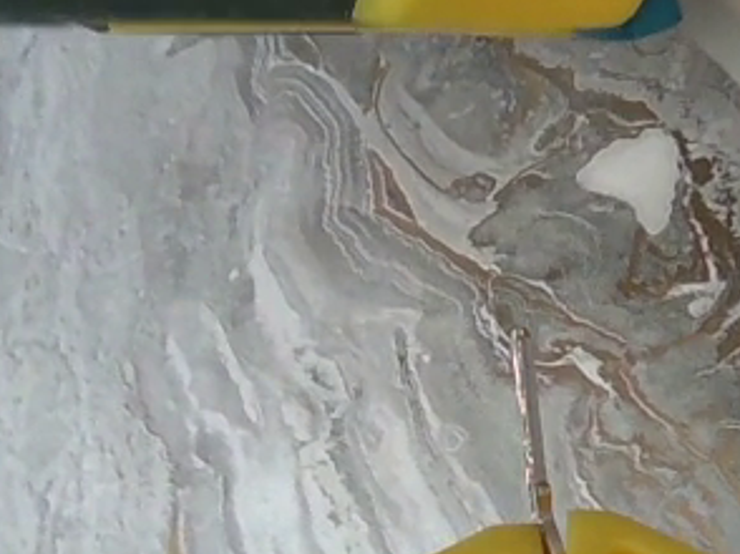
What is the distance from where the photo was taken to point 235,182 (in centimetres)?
22.5

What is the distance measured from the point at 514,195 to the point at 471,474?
0.052m

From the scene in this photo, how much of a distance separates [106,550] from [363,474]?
0.057 m

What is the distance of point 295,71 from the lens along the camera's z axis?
0.229 meters

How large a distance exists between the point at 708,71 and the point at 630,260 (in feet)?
0.129

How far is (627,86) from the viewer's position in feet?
0.593

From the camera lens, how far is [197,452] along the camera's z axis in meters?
0.202

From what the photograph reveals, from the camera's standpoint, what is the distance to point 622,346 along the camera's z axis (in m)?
0.163

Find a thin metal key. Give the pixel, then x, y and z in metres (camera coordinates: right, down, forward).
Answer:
(534,426), at (0.028, 0.025, 0.165)

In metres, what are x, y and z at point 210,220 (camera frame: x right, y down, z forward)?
(-0.034, -0.013, 0.225)

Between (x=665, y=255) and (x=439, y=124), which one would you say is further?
(x=439, y=124)

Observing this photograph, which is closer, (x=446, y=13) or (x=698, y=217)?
(x=446, y=13)

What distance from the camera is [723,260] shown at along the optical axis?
159 mm

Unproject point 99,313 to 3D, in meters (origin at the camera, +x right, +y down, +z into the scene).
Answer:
(-0.058, 0.008, 0.231)

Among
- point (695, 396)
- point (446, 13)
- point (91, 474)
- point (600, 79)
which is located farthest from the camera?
point (91, 474)

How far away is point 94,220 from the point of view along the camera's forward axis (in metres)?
0.244

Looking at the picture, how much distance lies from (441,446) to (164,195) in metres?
0.098

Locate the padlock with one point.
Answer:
(653,6)

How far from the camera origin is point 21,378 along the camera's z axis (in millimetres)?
236
